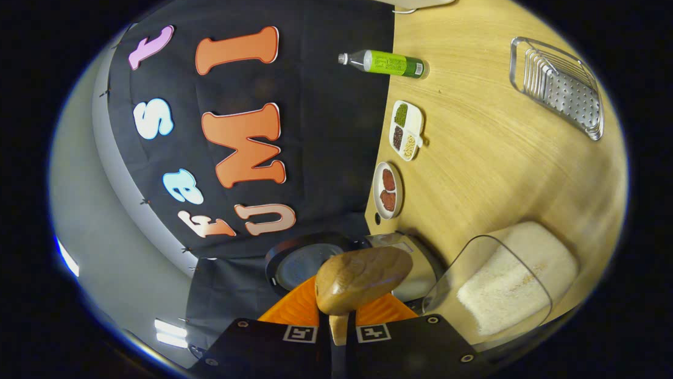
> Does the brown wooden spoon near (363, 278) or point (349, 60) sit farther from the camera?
point (349, 60)
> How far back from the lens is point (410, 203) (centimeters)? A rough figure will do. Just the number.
55
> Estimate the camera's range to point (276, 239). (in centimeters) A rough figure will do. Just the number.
99
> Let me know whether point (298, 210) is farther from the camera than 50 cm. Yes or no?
yes
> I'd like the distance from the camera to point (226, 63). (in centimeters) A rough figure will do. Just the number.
42
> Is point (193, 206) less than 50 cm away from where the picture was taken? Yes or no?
no
